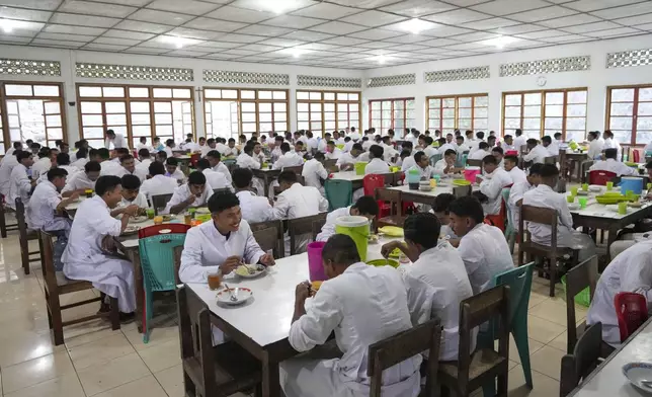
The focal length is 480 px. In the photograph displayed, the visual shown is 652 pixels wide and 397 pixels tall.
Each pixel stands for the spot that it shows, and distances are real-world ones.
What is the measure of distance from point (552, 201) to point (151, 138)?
10.7m

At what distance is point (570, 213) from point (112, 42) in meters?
9.14

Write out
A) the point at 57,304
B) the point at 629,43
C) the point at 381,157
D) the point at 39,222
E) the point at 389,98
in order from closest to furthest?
1. the point at 57,304
2. the point at 39,222
3. the point at 381,157
4. the point at 629,43
5. the point at 389,98

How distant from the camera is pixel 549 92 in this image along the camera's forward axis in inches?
478

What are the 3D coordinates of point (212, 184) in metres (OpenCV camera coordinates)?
(-1.45, -0.17, 6.11)

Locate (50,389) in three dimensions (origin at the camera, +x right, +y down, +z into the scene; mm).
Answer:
(-1753, 1212, 3059)

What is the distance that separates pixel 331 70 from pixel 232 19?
779cm

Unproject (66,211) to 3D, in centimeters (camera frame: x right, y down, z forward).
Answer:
(-279, 14, 518)

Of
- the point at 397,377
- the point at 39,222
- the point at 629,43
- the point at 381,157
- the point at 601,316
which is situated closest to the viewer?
the point at 397,377

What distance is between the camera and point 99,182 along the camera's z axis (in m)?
3.81

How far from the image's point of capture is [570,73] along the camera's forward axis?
452 inches

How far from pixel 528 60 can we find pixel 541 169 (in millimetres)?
8749

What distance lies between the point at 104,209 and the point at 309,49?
8214 millimetres

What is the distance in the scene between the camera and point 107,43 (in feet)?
32.7

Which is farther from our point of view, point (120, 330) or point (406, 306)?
point (120, 330)

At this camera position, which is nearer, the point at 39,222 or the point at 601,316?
the point at 601,316

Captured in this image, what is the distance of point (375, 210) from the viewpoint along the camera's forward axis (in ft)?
11.6

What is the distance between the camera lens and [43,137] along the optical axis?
1102 cm

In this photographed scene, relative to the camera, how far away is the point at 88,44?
1009 centimetres

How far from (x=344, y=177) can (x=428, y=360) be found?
5.37m

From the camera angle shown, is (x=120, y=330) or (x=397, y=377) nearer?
(x=397, y=377)

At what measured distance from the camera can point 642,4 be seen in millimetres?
7363

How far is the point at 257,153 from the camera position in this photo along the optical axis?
9.56m
